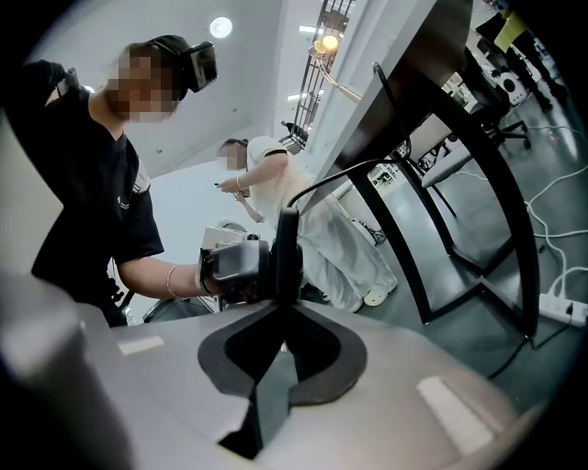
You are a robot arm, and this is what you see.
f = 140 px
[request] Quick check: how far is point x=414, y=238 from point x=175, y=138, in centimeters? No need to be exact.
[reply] approximately 655 cm
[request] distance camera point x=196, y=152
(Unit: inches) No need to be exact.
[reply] approximately 177 in
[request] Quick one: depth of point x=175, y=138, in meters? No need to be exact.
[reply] approximately 3.43 m
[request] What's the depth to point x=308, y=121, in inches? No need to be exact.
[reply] approximately 144 in
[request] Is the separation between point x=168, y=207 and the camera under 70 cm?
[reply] no
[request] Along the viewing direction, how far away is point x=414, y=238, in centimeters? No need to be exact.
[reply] approximately 100 cm
